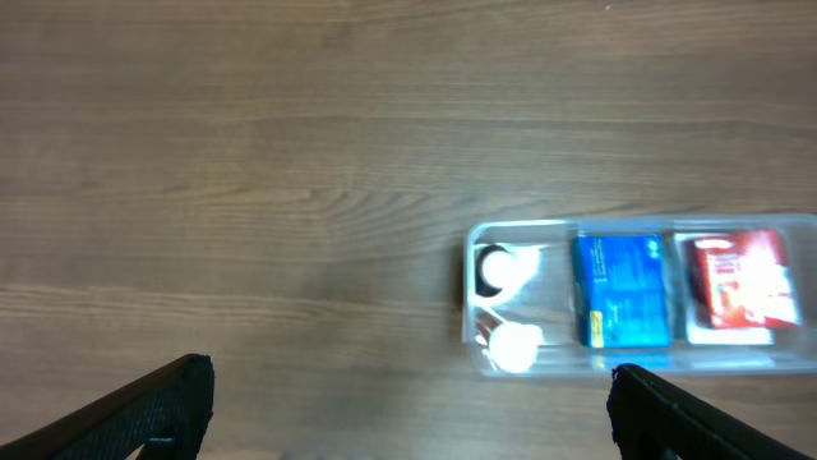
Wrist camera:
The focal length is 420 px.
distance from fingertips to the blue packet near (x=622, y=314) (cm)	37.9
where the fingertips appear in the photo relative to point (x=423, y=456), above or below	above
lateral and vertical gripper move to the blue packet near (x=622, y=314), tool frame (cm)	20.9 to the right and 18.1 down
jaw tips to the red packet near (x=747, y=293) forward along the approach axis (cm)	24.1
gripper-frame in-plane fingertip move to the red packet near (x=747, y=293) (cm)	30.6 to the right and 14.2 down
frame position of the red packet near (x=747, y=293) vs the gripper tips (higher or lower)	higher
